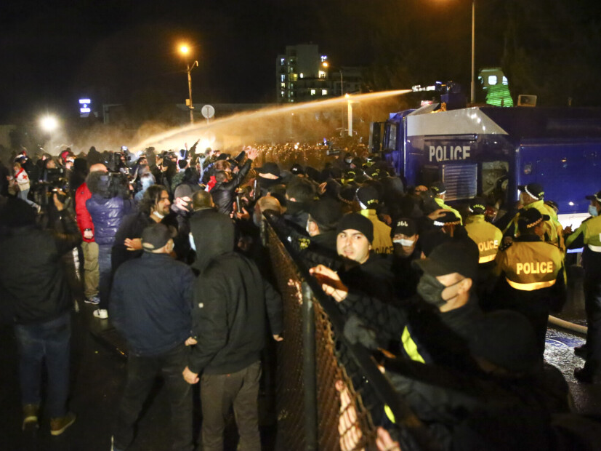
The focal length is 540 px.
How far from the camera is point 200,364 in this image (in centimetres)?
365

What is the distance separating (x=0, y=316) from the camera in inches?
185

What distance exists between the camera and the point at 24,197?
1467cm

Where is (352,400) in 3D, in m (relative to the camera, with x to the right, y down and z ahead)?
(0.22, 0.73, 2.27)

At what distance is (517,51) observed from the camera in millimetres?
23001

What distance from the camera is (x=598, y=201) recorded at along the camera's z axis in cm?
576

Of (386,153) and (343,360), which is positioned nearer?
(343,360)

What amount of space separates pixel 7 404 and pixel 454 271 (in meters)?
4.73

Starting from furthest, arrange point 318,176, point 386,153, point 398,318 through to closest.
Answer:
point 386,153 > point 318,176 > point 398,318

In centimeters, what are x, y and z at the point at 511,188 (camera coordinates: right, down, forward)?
(372, -66, 945)

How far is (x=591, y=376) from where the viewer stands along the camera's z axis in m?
5.58

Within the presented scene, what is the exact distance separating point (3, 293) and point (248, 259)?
2.27 meters

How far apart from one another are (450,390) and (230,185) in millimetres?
5864

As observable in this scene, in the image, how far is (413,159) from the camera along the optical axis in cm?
1304

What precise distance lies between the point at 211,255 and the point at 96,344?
145 inches

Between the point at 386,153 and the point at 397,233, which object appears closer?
the point at 397,233

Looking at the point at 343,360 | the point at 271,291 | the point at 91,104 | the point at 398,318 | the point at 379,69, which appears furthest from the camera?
the point at 91,104

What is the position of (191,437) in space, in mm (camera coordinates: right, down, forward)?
(-849, 1651, 4239)

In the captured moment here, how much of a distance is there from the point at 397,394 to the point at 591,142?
31.4 feet

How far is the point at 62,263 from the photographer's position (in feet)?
16.2

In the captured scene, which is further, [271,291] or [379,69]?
[379,69]

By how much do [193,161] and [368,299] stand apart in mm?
13022

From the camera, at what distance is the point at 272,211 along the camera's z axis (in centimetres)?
638
